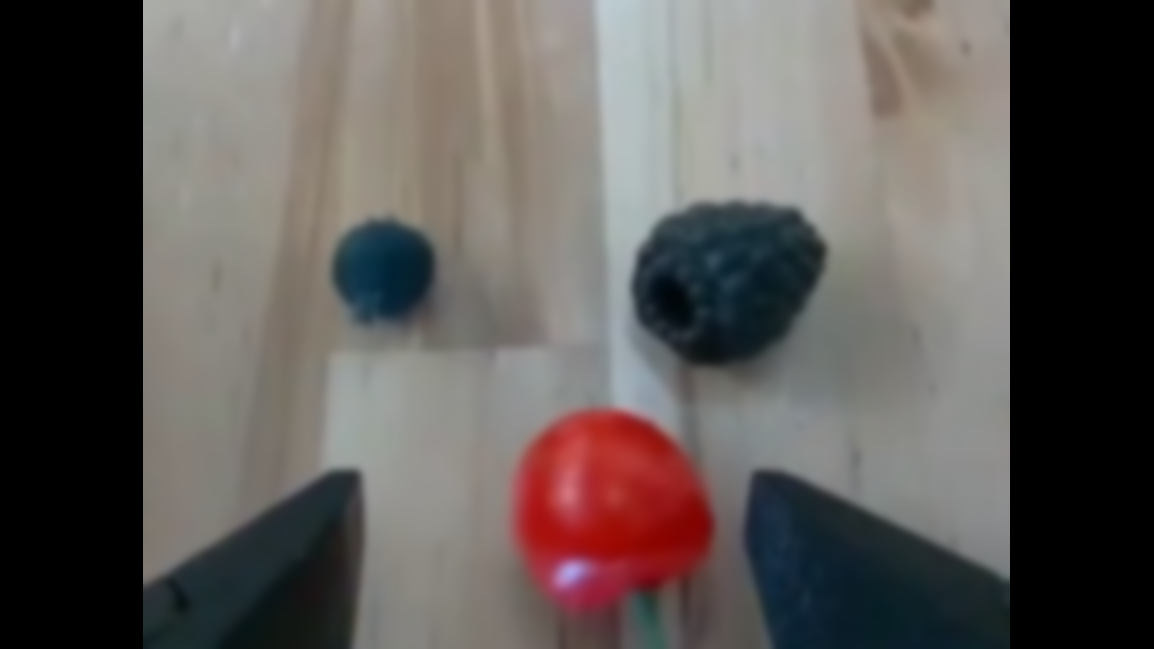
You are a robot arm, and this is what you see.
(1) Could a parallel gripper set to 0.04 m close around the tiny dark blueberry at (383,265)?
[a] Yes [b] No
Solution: [a] Yes
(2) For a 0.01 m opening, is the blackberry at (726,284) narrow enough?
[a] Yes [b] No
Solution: [b] No
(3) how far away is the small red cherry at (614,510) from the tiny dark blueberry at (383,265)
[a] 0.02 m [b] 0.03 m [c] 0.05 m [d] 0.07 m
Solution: [c] 0.05 m
